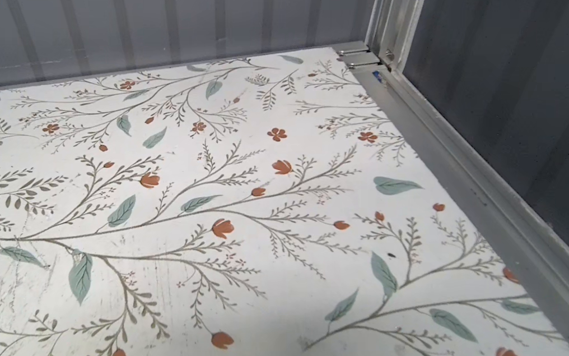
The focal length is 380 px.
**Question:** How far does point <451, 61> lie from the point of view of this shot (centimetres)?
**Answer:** roughly 43.0 centimetres

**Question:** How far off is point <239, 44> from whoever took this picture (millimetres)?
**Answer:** roughly 465 millimetres

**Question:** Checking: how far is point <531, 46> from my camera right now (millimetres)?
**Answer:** roughly 347 millimetres

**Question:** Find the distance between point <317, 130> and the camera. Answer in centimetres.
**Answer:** roughly 34.5 centimetres

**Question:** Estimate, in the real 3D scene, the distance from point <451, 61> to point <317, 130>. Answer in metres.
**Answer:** roughly 0.174 metres

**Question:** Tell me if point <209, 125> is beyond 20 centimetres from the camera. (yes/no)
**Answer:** yes

